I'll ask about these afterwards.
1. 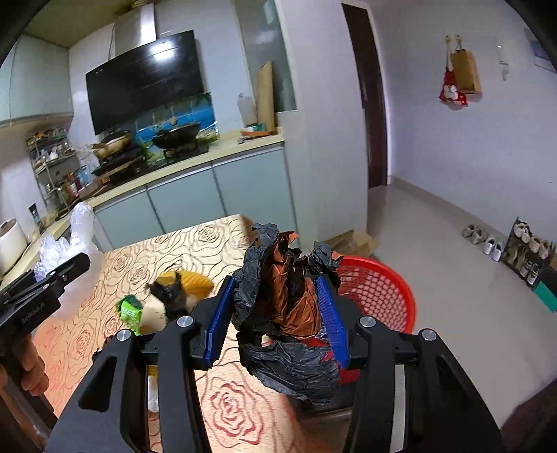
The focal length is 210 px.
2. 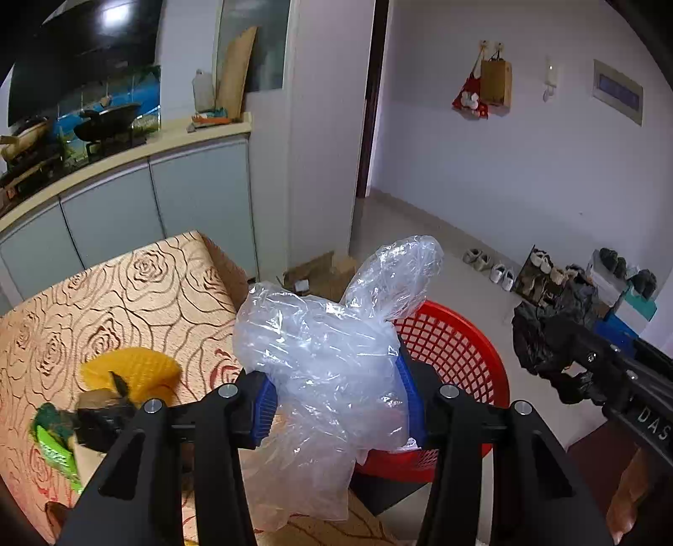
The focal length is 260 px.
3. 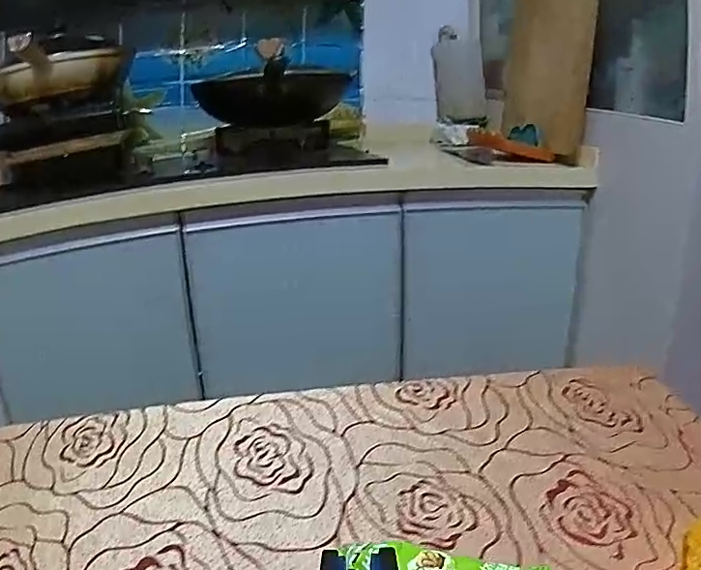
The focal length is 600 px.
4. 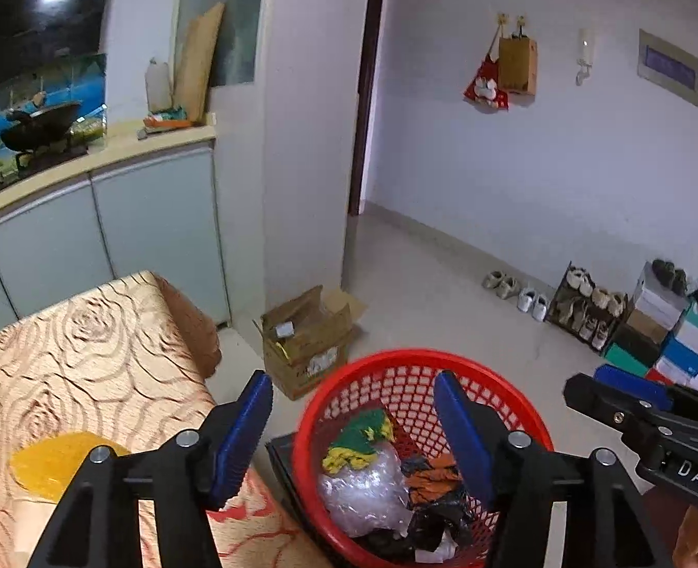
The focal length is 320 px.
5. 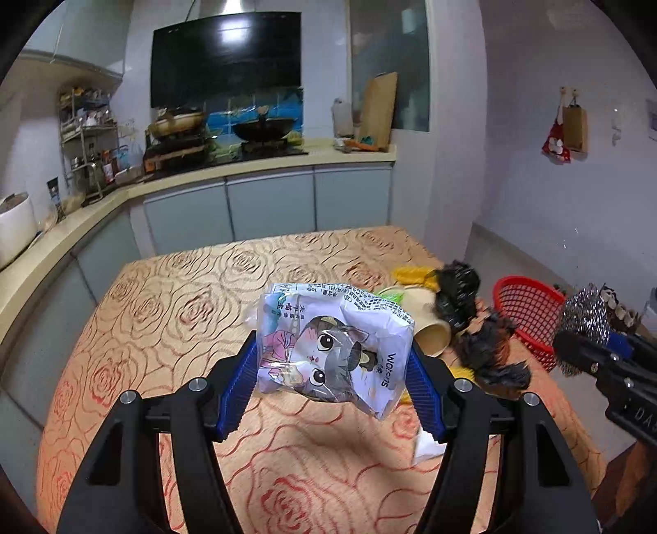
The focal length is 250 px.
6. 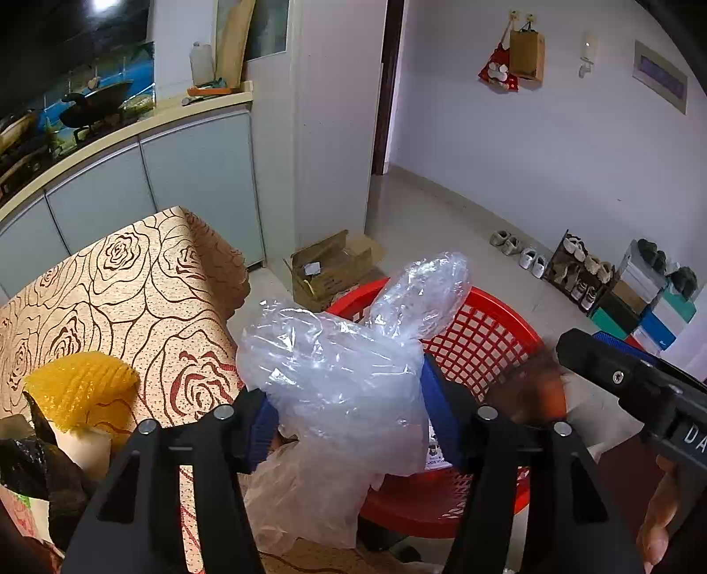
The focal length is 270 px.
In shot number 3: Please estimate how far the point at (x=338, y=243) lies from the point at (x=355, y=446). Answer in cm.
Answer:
roughly 62.0 cm
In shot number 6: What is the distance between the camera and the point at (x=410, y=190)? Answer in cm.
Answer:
Roughly 193.8 cm from the viewpoint.
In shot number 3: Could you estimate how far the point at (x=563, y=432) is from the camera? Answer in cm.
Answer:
Roughly 41.1 cm from the viewpoint.
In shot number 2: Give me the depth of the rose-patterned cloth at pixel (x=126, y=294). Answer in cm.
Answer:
24.6 cm.
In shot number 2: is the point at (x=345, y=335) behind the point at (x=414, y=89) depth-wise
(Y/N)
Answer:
N
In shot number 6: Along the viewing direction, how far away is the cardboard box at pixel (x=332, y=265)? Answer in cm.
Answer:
About 91.7 cm from the camera.
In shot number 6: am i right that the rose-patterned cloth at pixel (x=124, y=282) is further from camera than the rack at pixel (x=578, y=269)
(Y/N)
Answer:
N
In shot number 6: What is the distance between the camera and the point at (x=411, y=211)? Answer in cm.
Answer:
170.7 cm.
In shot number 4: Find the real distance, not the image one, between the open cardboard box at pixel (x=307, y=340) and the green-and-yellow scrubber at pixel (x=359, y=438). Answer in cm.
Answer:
Somewhere around 65.8 cm.
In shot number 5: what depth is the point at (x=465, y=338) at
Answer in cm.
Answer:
Roughly 24.2 cm from the viewpoint.
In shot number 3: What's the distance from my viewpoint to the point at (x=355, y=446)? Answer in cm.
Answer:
Estimated at 39.7 cm.
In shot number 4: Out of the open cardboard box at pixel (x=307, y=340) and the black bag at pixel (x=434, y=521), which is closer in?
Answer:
The black bag is closest.
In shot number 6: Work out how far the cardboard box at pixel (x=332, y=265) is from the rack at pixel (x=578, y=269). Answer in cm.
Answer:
Roughly 136.0 cm.
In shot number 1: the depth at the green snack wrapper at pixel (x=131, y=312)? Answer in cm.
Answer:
Depth: 25.0 cm.
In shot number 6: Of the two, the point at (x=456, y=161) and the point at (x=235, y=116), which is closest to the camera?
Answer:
That would be the point at (x=235, y=116).
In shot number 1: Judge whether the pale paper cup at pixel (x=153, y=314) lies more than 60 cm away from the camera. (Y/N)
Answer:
N
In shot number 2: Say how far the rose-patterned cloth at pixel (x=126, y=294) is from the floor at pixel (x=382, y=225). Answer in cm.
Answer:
Just about 179.6 cm.
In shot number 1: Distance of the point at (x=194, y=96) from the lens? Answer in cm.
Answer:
Approximately 122.3 cm.
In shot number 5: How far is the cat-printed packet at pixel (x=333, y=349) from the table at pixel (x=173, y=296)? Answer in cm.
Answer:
35.7 cm or so.
